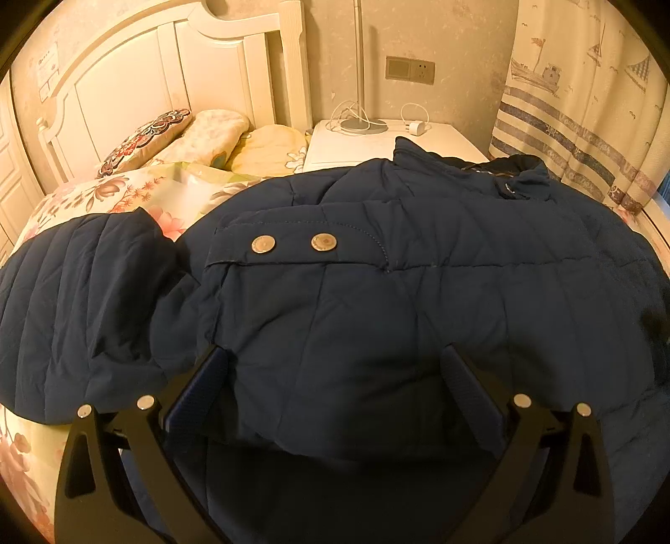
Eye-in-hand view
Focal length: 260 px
- Find the distance between the floral-print bedsheet seen at (138, 193) and the camera. Report lengths in cm. Just the number.
= 20.6
- Find the distance between the surface at (367, 171) and the camera. Report lengths in cm. Just the number.
= 21.3
- Find the distance between the surface at (274, 384) and the camera. Report lengths in cm. Just the number.
= 10.0
- Find the distance between the surface at (185, 121) and the camera. Report lengths in cm. Just the number.
= 59.1
- Find the distance between the surface at (470, 458) and the camera. Report lengths in cm. Just the number.
= 8.2
- Find the distance between the surface at (327, 238) and the camera. Report lengths in cm. Just the number.
= 14.0
- Please verify whether the lens is less than 19 cm from the surface at (453, 339). Answer yes or no.
= Yes.
